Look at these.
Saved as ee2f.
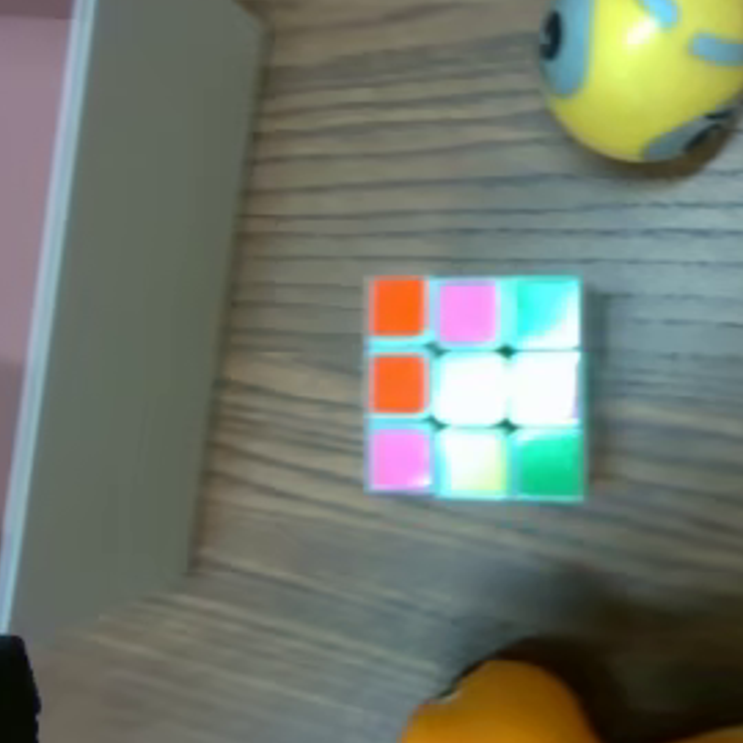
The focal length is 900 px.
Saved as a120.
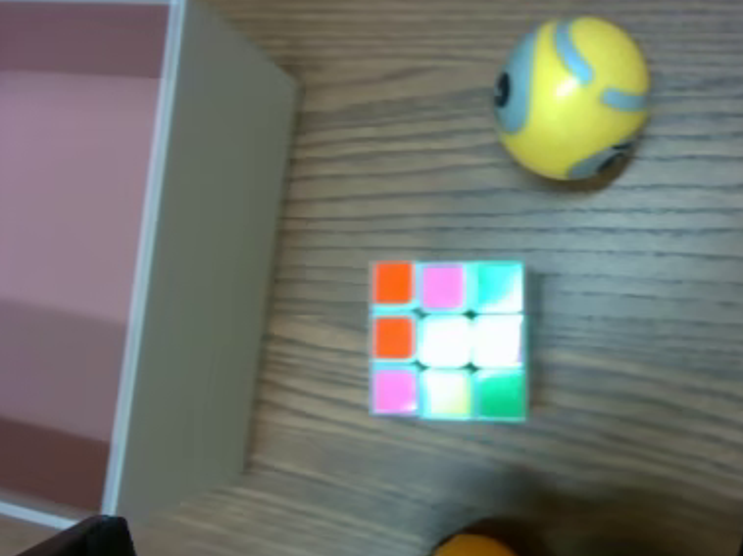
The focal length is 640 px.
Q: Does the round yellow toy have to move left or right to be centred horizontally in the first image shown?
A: left
